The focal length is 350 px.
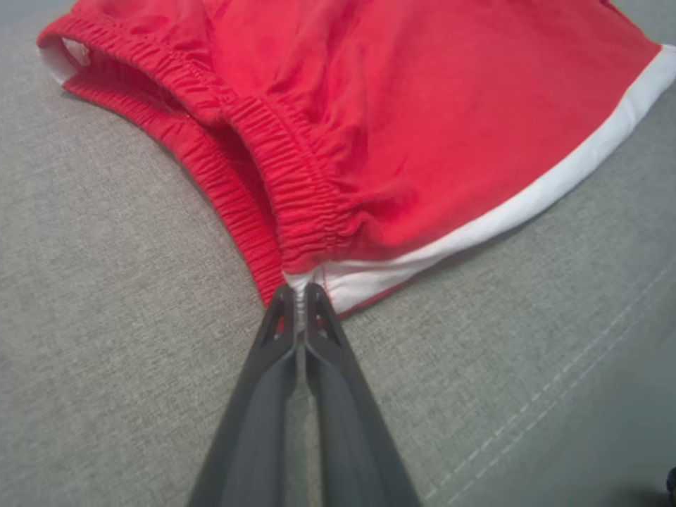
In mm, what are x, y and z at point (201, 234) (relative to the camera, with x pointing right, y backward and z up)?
(-50, -123, 7)

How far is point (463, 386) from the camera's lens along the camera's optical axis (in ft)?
0.374

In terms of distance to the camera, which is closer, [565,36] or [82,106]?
[82,106]

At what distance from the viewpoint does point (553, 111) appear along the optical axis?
0.175m

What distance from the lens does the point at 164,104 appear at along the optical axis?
146mm

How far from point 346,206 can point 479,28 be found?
0.163m

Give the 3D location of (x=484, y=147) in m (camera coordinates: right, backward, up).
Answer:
(0.063, -0.157, 0.046)

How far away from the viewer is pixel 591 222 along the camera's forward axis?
0.157 m

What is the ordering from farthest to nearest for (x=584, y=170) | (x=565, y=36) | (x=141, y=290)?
(x=565, y=36), (x=584, y=170), (x=141, y=290)

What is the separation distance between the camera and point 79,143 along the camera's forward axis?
0.464 feet

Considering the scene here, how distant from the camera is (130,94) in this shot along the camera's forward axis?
0.498ft

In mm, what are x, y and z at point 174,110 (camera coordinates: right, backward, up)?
(-70, -144, 62)

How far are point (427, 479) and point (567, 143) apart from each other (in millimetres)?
155

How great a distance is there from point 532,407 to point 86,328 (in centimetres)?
14.8

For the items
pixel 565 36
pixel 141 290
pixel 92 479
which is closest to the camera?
pixel 92 479

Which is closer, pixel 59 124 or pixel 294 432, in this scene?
pixel 294 432

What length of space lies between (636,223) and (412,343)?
125 millimetres

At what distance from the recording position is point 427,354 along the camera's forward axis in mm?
116

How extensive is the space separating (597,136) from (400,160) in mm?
103

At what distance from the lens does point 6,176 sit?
0.127 metres

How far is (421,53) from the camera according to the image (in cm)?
18.3

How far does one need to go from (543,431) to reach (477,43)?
190mm
